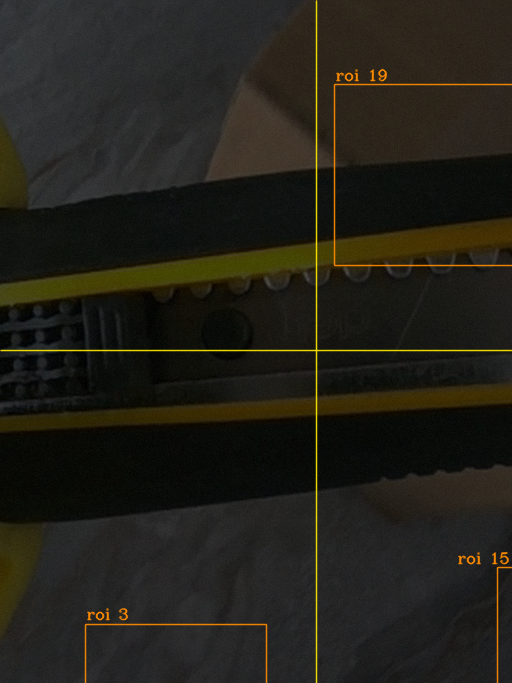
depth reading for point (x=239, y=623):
0.286 m
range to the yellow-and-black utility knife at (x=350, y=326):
0.080 m
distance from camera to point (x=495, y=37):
0.167 m
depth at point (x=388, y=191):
0.073 m
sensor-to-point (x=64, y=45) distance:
0.323 m
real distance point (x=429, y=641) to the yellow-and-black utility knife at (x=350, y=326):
0.261 m
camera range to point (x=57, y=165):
0.310 m
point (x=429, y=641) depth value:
0.302 m
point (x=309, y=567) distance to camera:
0.297 m
